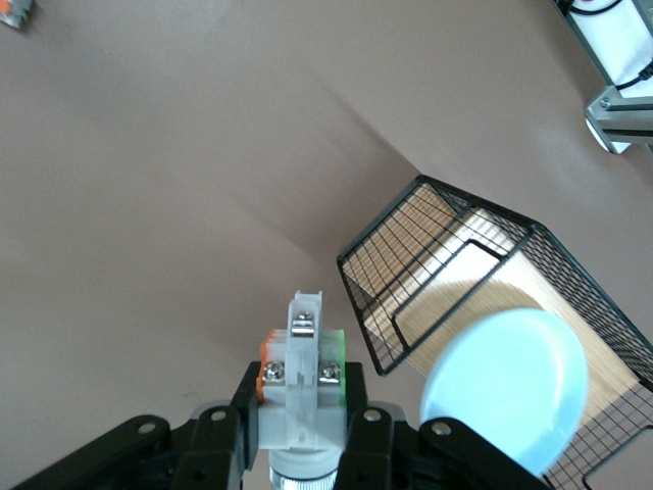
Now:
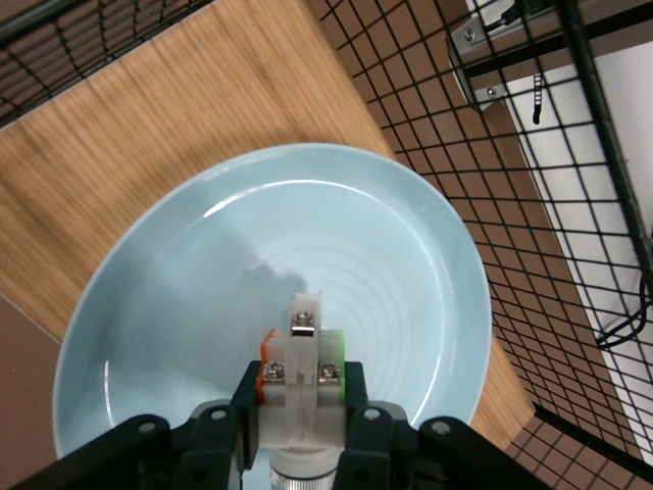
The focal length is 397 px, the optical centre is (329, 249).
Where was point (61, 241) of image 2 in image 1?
[407, 328]
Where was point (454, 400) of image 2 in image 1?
[575, 377]
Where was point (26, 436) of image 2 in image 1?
hidden
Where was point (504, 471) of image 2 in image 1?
on the gripper
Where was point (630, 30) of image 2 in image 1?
out of view
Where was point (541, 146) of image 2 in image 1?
out of view
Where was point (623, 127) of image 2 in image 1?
out of view
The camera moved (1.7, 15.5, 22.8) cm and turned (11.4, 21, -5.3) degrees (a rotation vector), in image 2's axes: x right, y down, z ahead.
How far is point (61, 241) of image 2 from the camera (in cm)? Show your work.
In image 1: (407, 328)
Lens distortion: small
Without the rotation = (407, 328) rotated by (-11.4, -21, 5.3) degrees = (248, 416)
Parallax in x = 248 - 61 = 187 px
Pixels from centre = 248 - 329 = -81 px
Depth = (focal length * move right - pixels from centre * move ahead) / parallax = (397 * 1.7 - (-81) * 22.8) / 187 = (674.9 - (-1846.8)) / 187 = 2521.7 / 187 = 13.5 cm
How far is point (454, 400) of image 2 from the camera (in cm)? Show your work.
In image 1: (575, 377)
Lens distortion: small
Without the rotation = (575, 377) rotated by (-11.4, -21, 5.3) degrees = (402, 462)
Parallax in y = 462 - 400 = 62 px
Pixels from centre = 462 - 249 = 213 px
Depth = (focal length * move down - pixels from centre * move ahead) / parallax = (397 * 15.5 - 213 * 22.8) / 62 = (6153.5 - 4856.4) / 62 = 1297.1 / 62 = 20.9 cm
